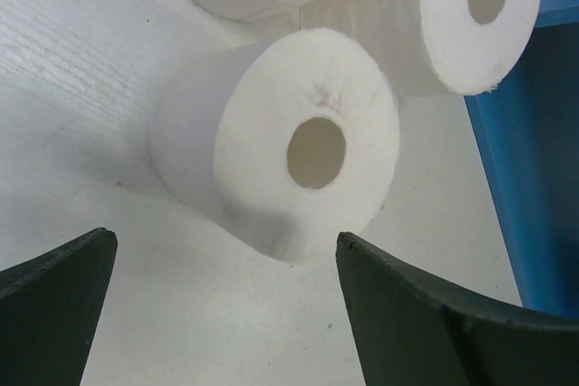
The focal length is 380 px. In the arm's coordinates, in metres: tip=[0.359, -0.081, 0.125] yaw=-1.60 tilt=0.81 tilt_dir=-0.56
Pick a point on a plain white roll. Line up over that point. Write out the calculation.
Plain white roll: at (275, 123)
Spot straight below the gripper: (147, 188)
Error right in the image ≈ 0.032 m
Error up in the image ≈ 0.045 m
Image right, in the arm's axes = (cos(yaw), sin(yaw)) = (cos(-1.60), sin(-1.60)) = (-0.029, -1.000)
Image up, in the arm's axes = (-sin(yaw), cos(yaw)) = (1.000, -0.029)
Move = error right × image right + error up × image up = 0.032 × (-0.029, -1.000) + 0.045 × (1.000, -0.029) = (0.044, -0.033) m
New position = tip + move = (0.359, -0.081) + (0.044, -0.033) = (0.403, -0.114) m
Distance to move = √(0.044² + (-0.033)²) = 0.055 m
Lined up before moving (within 0.02 m)? 0.055 ≥ 0.02, so no
